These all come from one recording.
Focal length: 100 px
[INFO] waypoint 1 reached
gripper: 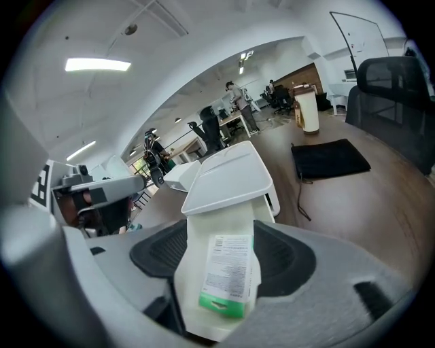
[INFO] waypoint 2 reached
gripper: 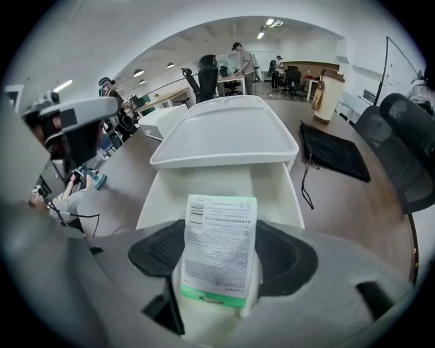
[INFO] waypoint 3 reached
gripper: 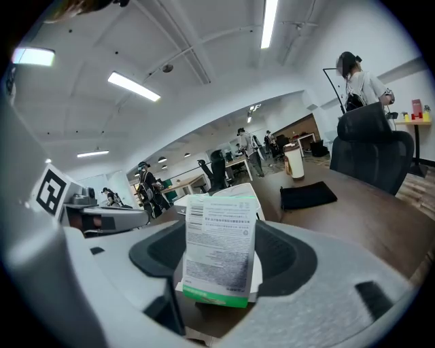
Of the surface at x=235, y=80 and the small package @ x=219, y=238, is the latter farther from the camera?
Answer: No
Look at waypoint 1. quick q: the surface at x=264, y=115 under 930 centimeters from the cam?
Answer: Yes
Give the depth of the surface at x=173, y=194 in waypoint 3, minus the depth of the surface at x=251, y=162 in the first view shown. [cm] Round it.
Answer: 325 centimeters
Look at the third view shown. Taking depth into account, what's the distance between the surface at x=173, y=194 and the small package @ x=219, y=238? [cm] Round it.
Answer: Approx. 385 centimeters
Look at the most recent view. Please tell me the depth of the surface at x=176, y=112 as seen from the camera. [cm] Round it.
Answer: Approx. 299 centimeters
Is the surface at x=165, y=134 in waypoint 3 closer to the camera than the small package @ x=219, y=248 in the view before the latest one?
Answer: No
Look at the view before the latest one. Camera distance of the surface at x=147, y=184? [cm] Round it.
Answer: Approx. 23 centimeters
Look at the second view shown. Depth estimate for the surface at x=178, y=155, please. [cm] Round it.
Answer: Approx. 13 centimeters
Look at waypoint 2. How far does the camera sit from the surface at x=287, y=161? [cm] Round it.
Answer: Approx. 10 centimeters
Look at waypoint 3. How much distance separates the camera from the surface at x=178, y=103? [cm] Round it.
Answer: Approx. 291 centimeters
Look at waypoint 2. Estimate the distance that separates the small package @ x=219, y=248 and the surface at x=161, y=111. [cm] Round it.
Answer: Approx. 48 centimeters
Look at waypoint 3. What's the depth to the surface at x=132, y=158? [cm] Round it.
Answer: Approx. 376 centimeters
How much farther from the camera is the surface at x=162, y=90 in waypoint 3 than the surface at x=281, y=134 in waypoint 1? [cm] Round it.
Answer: 203 centimeters
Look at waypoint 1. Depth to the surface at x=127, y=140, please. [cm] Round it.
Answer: Approx. 328 centimeters
